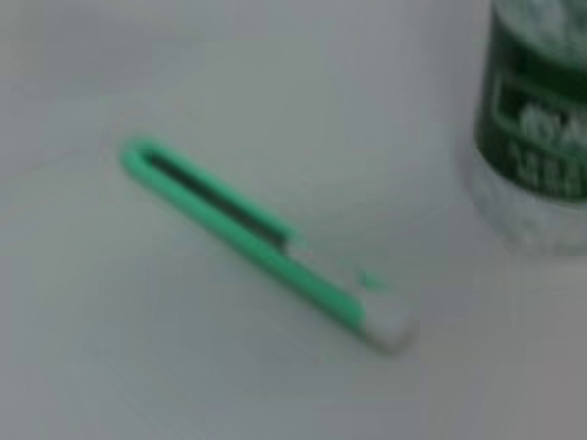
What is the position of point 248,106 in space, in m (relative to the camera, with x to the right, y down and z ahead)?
(-0.018, -0.044, 0.394)

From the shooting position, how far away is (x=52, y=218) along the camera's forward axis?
1.184ft

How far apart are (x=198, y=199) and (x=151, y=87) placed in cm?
7.0

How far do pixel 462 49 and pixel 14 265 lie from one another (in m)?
0.193

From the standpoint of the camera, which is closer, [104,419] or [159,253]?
[104,419]

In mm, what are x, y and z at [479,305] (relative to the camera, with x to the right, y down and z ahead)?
(59, 27, 331)

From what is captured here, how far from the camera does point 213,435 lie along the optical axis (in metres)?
0.304

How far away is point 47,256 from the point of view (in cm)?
35.0

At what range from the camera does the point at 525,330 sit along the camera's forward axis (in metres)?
0.325

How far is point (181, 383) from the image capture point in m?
0.316

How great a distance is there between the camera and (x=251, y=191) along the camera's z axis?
36.5 cm

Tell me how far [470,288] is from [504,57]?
0.257 feet

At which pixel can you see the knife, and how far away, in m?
(265, 245), 0.338 m

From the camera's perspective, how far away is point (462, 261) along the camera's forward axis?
0.342 m

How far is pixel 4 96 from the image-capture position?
403mm

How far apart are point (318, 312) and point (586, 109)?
10.3cm

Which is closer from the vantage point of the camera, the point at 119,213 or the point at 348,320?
the point at 348,320

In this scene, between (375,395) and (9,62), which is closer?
(375,395)
